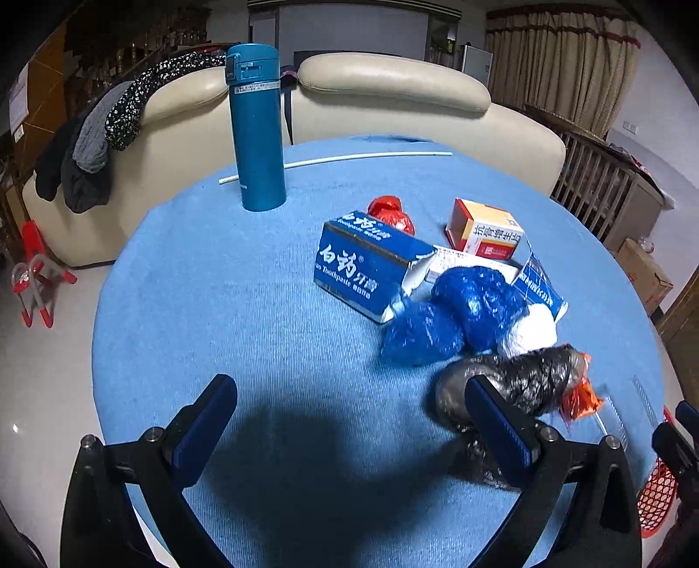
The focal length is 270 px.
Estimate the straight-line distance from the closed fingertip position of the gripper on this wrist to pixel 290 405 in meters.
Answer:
0.06

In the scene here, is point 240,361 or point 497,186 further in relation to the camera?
point 497,186

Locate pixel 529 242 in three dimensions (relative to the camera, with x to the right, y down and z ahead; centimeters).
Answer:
(27.0, -8.6, 32.9)

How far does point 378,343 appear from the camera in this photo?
205mm

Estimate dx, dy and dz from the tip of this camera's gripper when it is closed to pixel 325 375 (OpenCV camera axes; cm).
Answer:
(-1.6, 1.8, 5.3)

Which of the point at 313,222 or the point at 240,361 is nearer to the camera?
the point at 240,361

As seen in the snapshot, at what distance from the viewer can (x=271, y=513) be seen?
11.6 cm

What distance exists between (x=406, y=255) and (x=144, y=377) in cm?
22.7

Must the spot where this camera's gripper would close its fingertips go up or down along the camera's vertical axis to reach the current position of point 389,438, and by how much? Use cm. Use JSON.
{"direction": "down", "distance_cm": 5.4}

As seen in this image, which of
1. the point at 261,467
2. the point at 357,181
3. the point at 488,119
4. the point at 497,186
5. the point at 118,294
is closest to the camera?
the point at 261,467

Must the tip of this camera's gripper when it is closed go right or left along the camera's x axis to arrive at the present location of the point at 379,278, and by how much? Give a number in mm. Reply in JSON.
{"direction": "right", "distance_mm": 24}

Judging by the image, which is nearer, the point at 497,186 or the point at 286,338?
the point at 286,338

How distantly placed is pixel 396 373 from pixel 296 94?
70.3 cm

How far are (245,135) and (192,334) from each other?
0.23m

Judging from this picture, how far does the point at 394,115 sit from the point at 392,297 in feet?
2.05

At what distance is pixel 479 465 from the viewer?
0.448 ft

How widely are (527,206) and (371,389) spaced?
49.3 cm

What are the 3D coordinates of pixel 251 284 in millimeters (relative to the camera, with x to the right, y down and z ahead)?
(-91, -15, 241)

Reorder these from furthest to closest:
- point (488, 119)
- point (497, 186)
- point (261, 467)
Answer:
point (488, 119) → point (497, 186) → point (261, 467)

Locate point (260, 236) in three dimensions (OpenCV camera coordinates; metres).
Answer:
(-0.102, -0.073, 0.294)

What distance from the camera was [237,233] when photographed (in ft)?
0.98

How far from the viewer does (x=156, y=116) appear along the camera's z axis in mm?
481

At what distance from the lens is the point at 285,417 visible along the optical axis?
0.16 metres

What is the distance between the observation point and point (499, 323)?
0.17m

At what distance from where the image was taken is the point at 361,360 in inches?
7.63

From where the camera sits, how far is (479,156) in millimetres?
641

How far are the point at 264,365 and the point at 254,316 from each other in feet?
0.16
